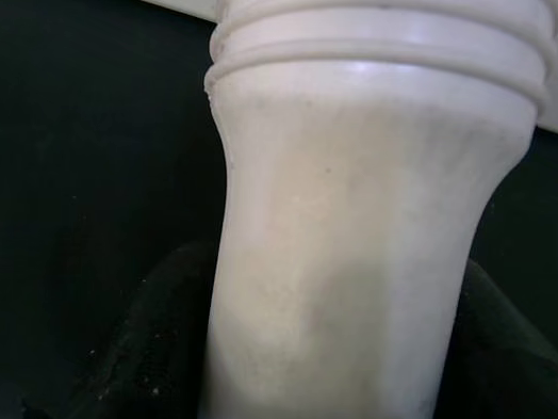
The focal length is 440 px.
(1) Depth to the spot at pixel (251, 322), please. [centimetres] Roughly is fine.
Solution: It's 6 centimetres away.
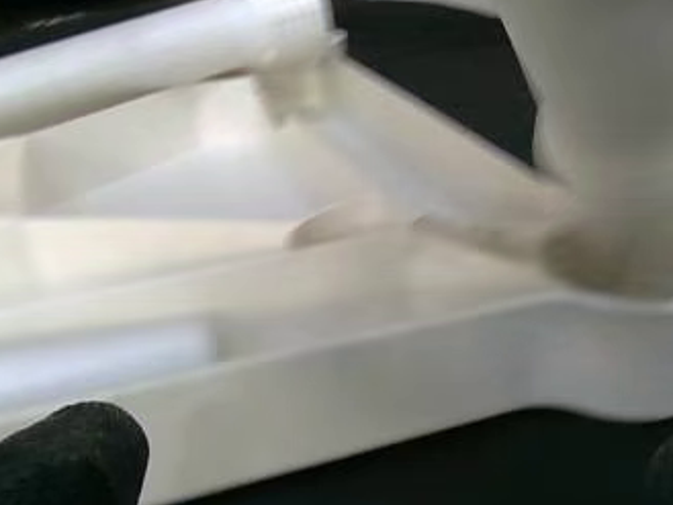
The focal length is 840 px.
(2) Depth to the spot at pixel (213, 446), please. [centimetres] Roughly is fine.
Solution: It's 20 centimetres away.
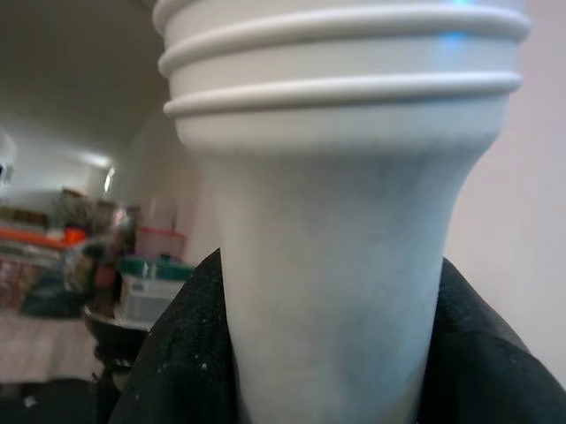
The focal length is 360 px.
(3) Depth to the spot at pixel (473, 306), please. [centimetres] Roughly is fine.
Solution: It's 6 centimetres away.
